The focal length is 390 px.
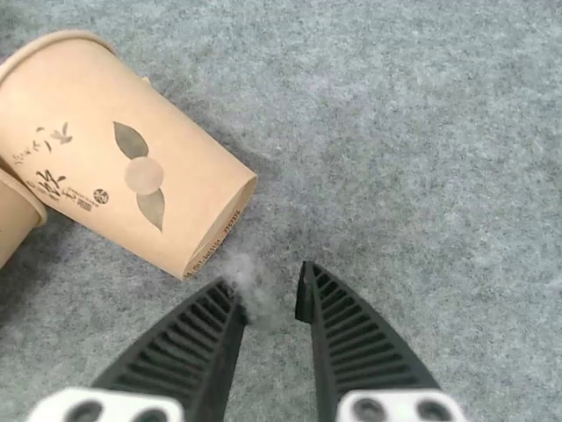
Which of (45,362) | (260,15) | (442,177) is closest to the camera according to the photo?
(45,362)

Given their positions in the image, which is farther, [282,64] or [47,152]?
[282,64]

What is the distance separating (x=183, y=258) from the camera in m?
0.144

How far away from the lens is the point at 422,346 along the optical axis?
183mm

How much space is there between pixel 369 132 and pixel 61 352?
0.185 metres

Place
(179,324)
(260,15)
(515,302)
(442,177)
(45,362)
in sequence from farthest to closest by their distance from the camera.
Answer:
(260,15), (442,177), (515,302), (45,362), (179,324)

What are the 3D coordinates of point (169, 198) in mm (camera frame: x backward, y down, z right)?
(-139, -5, -42)

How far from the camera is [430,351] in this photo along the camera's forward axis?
0.599 ft

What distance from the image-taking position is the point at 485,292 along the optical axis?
195 millimetres

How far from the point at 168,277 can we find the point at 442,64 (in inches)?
8.08

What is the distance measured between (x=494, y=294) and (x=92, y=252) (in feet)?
0.639

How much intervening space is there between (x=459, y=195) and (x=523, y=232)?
37mm

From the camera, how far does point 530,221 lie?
0.212 meters

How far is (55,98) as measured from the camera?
0.136 meters

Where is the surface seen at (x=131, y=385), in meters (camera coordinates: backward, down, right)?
(-0.079, 0.035, -0.032)

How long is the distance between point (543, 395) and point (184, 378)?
17.5 centimetres

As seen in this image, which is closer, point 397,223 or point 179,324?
point 179,324

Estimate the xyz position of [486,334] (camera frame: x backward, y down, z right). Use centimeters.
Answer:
(-18.8, 5.8, 9.3)

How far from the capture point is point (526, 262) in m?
0.203

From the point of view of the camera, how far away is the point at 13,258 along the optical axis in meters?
0.183

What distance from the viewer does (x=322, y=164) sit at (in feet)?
0.702

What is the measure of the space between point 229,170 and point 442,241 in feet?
0.388
